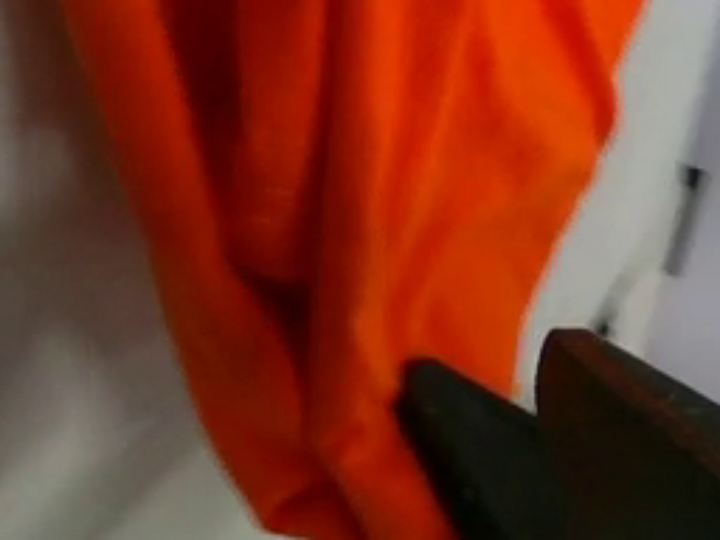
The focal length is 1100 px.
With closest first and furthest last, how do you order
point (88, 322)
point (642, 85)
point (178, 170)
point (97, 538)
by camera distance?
1. point (178, 170)
2. point (88, 322)
3. point (97, 538)
4. point (642, 85)

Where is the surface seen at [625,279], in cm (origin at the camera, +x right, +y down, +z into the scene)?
(16.6, 0.5, 71.2)

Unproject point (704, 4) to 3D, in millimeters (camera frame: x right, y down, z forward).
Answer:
(202, -157, 660)

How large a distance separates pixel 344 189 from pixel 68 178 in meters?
0.043

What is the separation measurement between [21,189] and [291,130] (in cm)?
4.1

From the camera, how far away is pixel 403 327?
0.198m

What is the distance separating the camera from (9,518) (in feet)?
0.604

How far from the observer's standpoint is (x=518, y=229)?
0.789 feet

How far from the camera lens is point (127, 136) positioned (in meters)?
0.154

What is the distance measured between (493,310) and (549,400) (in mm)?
90

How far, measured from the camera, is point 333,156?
0.545ft

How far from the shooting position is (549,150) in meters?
0.234

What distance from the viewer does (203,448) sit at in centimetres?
24.4

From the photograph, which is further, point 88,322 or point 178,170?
point 88,322

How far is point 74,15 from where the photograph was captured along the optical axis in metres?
0.144

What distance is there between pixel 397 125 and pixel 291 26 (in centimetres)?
2.6

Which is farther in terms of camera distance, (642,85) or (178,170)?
(642,85)

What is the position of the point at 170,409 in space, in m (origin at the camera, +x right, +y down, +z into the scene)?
(-0.039, 0.028, 0.224)

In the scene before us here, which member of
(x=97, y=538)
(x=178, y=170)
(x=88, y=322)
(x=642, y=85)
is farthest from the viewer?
(x=642, y=85)

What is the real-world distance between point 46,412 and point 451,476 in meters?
0.069

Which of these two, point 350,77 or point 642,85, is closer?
point 350,77

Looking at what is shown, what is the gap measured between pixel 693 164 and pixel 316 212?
0.715 m

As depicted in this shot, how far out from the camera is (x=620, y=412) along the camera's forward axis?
0.390 ft
